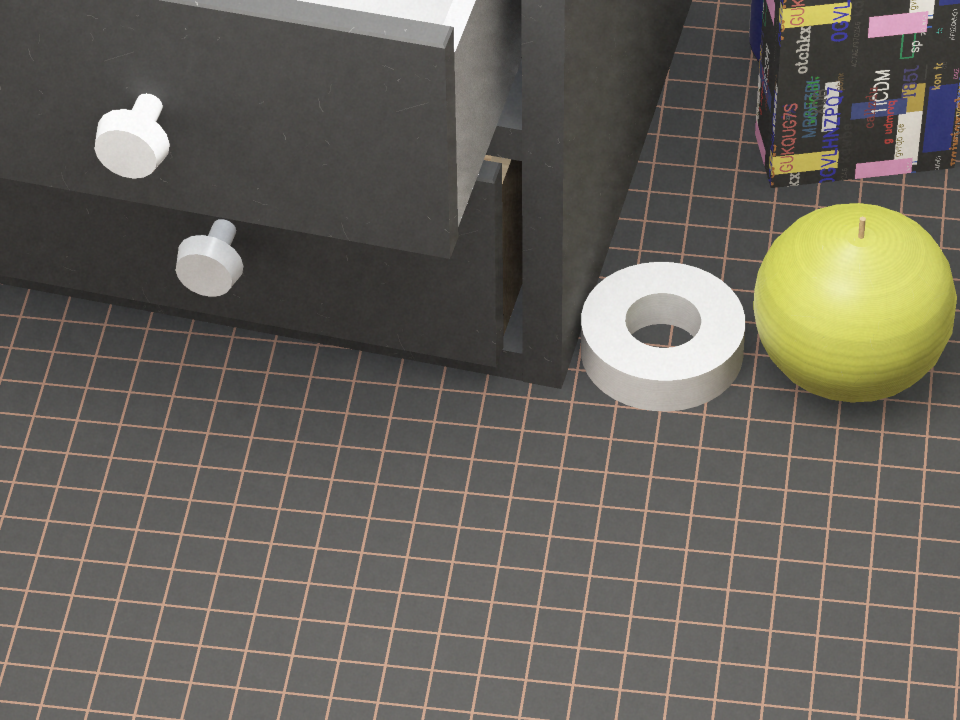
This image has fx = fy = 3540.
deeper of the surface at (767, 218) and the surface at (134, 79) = surface at (767, 218)
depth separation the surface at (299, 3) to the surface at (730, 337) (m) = 0.21
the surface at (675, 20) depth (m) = 1.61
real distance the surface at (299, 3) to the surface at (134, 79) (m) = 0.08
